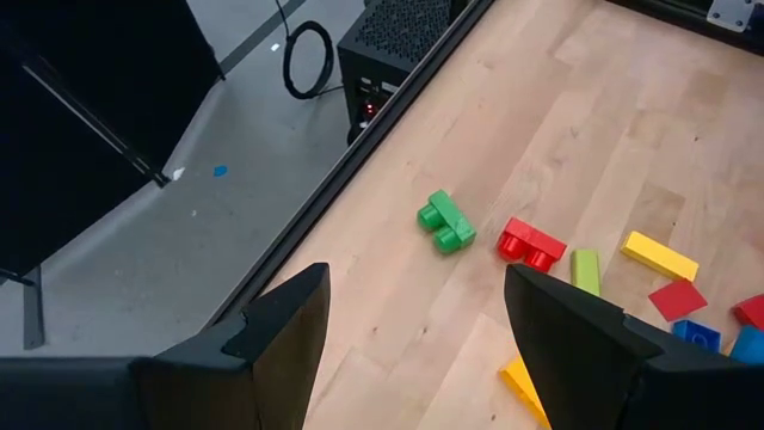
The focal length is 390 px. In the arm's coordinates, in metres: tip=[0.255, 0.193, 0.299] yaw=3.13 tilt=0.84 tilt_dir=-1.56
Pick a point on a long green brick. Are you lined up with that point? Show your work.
Long green brick: pixel (442, 216)
Where the gripper would land if lowered straight down: (404, 385)
Gap right in the image ≈ 0.044 m
Gap up in the image ≈ 0.166 m
Image right, in the arm's axes = (cos(yaw), sin(yaw)) = (cos(3.13), sin(3.13)) = (-1.000, 0.012)
Image up, in the arm's axes = (-sin(yaw), cos(yaw)) = (-0.012, -1.000)
Move = gap right × image right + gap up × image up = 0.044 × (-1.000, 0.012) + 0.166 × (-0.012, -1.000) = (-0.046, -0.165) m
Goal = tip + move = (0.255, 0.193) + (-0.046, -0.165) = (0.209, 0.028) m
Length of the move = √((-0.046)² + (-0.165)²) = 0.171 m
Lined up (within 0.02 m)? 0.171 ≥ 0.02, so no
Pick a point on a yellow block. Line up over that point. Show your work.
Yellow block: pixel (653, 255)
Where the gripper would land if lowered straight down: (404, 385)
Gap right in the image ≈ 0.271 m
Gap up in the image ≈ 0.127 m
Image right, in the arm's axes = (cos(yaw), sin(yaw)) = (cos(3.13), sin(3.13)) = (-1.000, 0.012)
Image up, in the arm's axes = (-sin(yaw), cos(yaw)) = (-0.012, -1.000)
Move = gap right × image right + gap up × image up = 0.271 × (-1.000, 0.012) + 0.127 × (-0.012, -1.000) = (-0.273, -0.124) m
Goal = tip + move = (0.255, 0.193) + (-0.273, -0.124) = (-0.018, 0.069) m
Length of the move = √((-0.273)² + (-0.124)²) = 0.300 m
Lined up already (within 0.02 m)? 0.300 ≥ 0.02, so no
